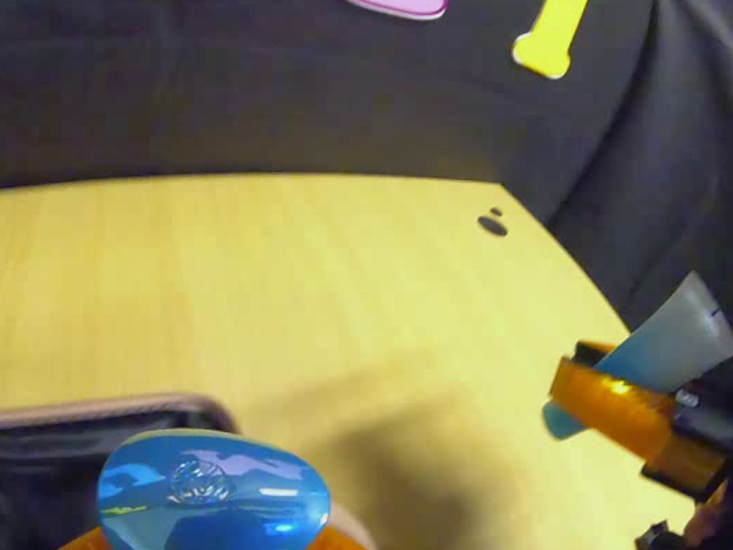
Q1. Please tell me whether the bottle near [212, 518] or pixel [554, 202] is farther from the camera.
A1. Pixel [554, 202], I'd say.

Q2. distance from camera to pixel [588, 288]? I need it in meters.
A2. I'd estimate 0.735 meters.

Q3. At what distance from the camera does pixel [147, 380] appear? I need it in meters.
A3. Maybe 0.349 meters.

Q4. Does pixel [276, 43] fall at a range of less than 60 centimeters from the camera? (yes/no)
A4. Yes

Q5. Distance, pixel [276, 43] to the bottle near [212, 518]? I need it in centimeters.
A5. About 49.5 centimeters apart.

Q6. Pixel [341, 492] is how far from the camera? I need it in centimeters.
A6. About 33.7 centimeters.

